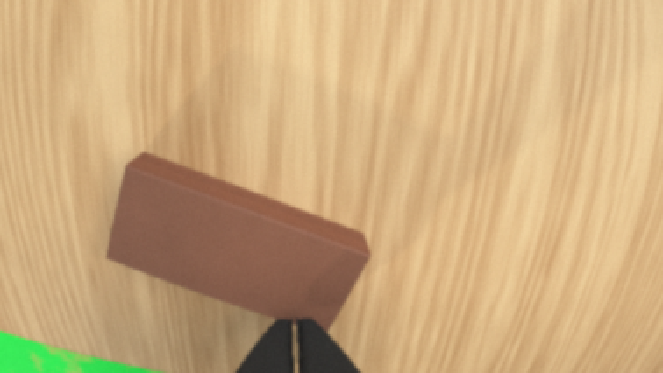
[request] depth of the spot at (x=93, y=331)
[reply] 6.4 in
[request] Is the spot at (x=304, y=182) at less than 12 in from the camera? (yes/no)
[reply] yes
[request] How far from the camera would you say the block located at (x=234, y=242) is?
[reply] 5.2 in
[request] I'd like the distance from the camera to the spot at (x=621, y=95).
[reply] 5.7 in
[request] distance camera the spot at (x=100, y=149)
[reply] 5.4 in
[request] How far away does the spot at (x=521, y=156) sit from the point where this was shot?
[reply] 6.0 in
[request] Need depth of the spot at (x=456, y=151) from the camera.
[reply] 5.8 in
